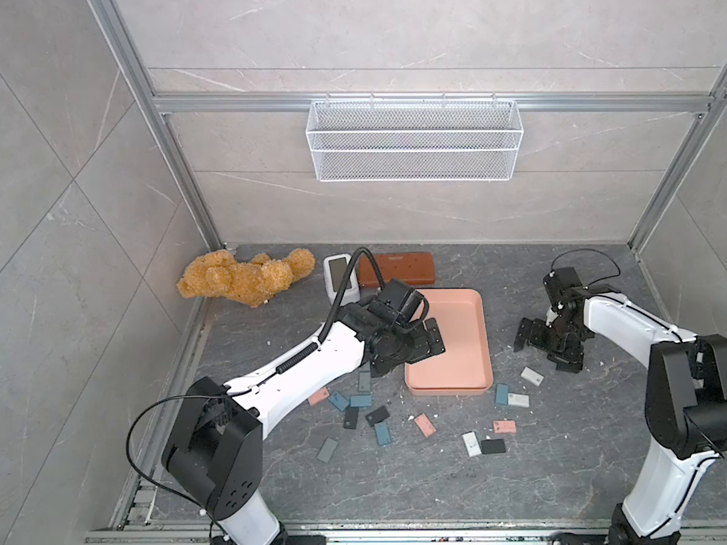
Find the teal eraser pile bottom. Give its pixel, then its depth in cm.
(383, 434), 88.9 cm
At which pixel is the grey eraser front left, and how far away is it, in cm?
(327, 449), 87.4 cm
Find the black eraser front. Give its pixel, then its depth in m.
(488, 445), 0.887 m
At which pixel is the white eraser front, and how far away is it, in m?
(470, 440), 0.881 m
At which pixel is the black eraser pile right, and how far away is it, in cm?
(377, 415), 92.1 cm
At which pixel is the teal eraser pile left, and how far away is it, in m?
(336, 399), 0.933 m
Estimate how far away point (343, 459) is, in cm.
86.4
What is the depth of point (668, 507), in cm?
59.9
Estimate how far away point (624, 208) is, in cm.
118.6
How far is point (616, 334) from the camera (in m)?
0.643
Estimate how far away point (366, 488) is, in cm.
83.3
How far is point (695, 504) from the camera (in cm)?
81.4
